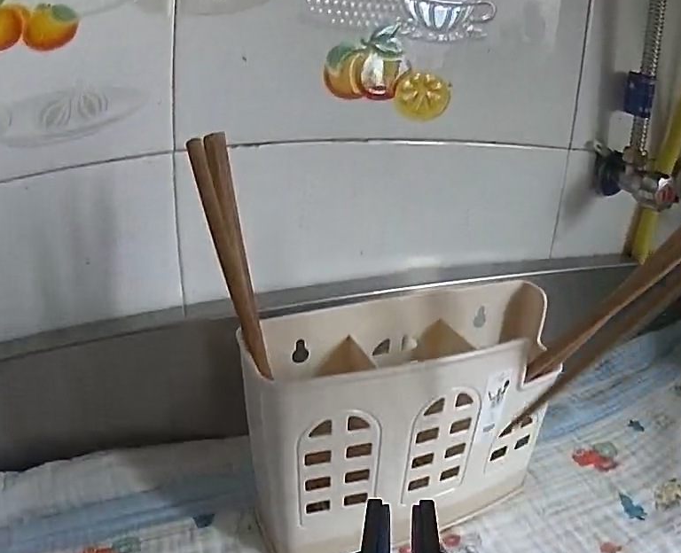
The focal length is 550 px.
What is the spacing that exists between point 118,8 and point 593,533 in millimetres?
465

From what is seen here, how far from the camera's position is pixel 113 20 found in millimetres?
289

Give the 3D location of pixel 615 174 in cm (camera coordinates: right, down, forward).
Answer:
(25.3, -10.6, 46.2)

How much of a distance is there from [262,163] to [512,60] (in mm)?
214

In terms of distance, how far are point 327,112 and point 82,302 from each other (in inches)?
8.22

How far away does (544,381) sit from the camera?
12.39 inches

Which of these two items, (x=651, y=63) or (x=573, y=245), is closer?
(x=651, y=63)

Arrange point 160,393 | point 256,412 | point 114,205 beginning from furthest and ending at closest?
point 160,393, point 114,205, point 256,412

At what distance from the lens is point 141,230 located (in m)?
0.348

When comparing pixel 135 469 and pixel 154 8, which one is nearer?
pixel 154 8

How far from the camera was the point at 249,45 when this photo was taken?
12.95 inches

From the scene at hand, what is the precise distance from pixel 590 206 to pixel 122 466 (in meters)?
0.464

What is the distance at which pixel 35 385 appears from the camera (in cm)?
32.3

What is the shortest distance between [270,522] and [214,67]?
28.2 cm

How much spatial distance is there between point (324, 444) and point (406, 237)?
209 millimetres

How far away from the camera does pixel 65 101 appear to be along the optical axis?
296 millimetres

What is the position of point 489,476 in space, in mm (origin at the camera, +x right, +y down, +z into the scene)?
(97, 129, 330)

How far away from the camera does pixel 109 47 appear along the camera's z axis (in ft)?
0.968

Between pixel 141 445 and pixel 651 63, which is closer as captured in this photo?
pixel 141 445

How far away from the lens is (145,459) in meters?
0.353

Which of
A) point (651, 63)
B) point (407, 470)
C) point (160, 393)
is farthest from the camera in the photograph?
point (651, 63)

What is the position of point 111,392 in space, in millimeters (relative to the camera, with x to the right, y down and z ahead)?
(-159, 73, 347)

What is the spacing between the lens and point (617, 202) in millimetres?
502
